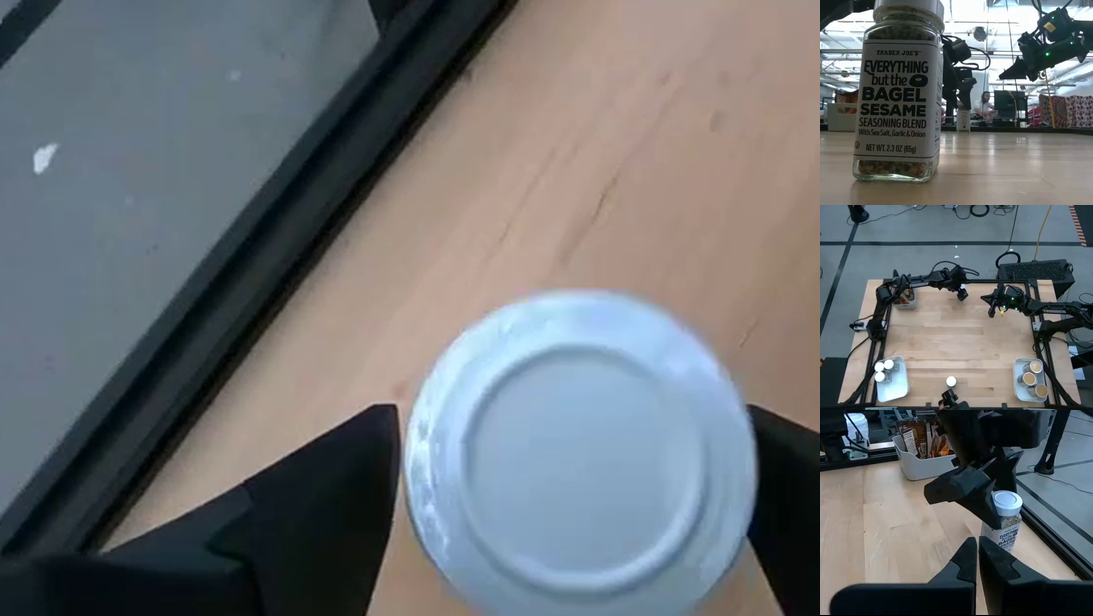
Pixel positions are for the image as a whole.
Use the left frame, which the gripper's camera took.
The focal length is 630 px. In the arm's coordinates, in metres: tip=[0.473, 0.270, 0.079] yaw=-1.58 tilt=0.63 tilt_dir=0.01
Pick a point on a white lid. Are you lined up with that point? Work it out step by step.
White lid: at (581, 461)
Going straight down, the gripper lands at: (561, 442)
Gap right in the image ≈ -0.001 m
Gap up in the image ≈ -0.006 m
Image right, in the arm's axes = (cos(yaw), sin(yaw)) = (cos(-1.58), sin(-1.58)) = (-0.009, -1.000)
Image up, in the arm's axes = (-sin(yaw), cos(yaw)) = (1.000, -0.009)
Move = gap right · image right + gap up · image up = -0.001 · (-0.009, -1.000) + (-0.006) · (1.000, -0.009) = (-0.006, 0.001) m
New position = tip + move = (0.473, 0.270) + (-0.006, 0.001) = (0.467, 0.271) m
Distance to move = √((-0.006)² + 0.001²) = 0.006 m
Lined up (within 0.02 m)? 0.006 < 0.02, so yes
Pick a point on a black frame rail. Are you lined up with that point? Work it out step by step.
Black frame rail: at (266, 269)
Going straight down, the gripper lands at: (561, 442)
Gap right in the image ≈ -0.078 m
Gap up in the image ≈ 0.054 m
Image right, in the arm's axes = (cos(yaw), sin(yaw)) = (cos(-1.58), sin(-1.58)) = (-0.009, -1.000)
Image up, in the arm's axes = (-sin(yaw), cos(yaw)) = (1.000, -0.009)
Move = gap right · image right + gap up · image up = -0.078 · (-0.009, -1.000) + 0.054 · (1.000, -0.009) = (0.055, 0.078) m
New position = tip + move = (0.473, 0.270) + (0.055, 0.078) = (0.528, 0.348) m
Distance to move = √(0.055² + 0.078²) = 0.095 m
Lined up (within 0.02 m)? 0.095 ≥ 0.02, so no
